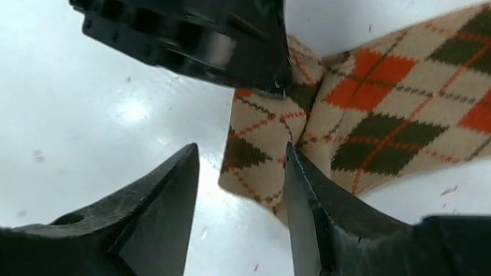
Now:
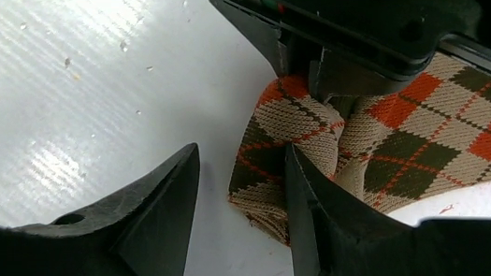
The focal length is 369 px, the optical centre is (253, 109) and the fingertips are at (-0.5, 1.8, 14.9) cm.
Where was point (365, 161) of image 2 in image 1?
[329, 142]
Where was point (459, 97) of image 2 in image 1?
[440, 74]
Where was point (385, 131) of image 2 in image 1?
[359, 116]
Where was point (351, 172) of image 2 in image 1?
[317, 153]
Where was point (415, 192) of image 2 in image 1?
[394, 168]
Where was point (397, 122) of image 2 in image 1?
[370, 106]
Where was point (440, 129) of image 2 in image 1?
[420, 108]
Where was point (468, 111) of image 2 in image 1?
[453, 87]
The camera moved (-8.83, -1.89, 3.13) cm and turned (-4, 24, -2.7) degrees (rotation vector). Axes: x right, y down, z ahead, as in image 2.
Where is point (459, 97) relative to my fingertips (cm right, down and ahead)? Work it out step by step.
Match in image 1: (440, 74)
Lens distortion: small
With the camera's turn undone = (440, 74) rotated by (4, -24, 2.7) degrees = (274, 57)
Shift in x = 274 − 459 = -185 px
Pixels from centre = 274 − 253 = 21 px
Depth = (focal length × move right − pixels from centre × move ahead) / shift = (369 × (-8.83) − 21 × 3.13) / (-185) = (-3258.27 − 65.73) / (-185) = -3324 / (-185) = 18.0 cm
Right of the camera ≈ 10.2 cm
Down from the camera ≈ -0.6 cm
Offset = (right, down, depth) − fingertips = (10.2, -0.6, 18.0) − (-0.5, 1.8, 14.9) = (10.7, -2.4, 3.1) cm
Is that point where the fingertips would close? no
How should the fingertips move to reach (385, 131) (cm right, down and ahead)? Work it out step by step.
Match in image 1: (359, 116)
Lens distortion: small
With the camera's turn undone = (359, 116) rotated by (4, -24, 2.7) degrees = (202, 91)
Shift in x = 202 − 385 = -183 px
Pixels from centre = 202 − 253 = -51 px
Depth = (focal length × move right − pixels from centre × move ahead) / shift = (369 × (-8.83) − (-51) × 3.13) / (-183) = (-3258.27 − (-159.63)) / (-183) = -3098.64 / (-183) = 16.9 cm
Right of the camera = (x − centre x) × depth / focal length = (385 − 253) × 16.9 / 369 = 6.0 cm
Down from the camera = (y − centre y) × depth / focal length = (131 − 109) × 16.9 / 369 = 1.0 cm
Offset = (right, down, depth) − fingertips = (6.0, 1.0, 16.9) − (-0.5, 1.8, 14.9) = (6.5, -0.8, 2.0) cm
Is that point where the fingertips would close? no
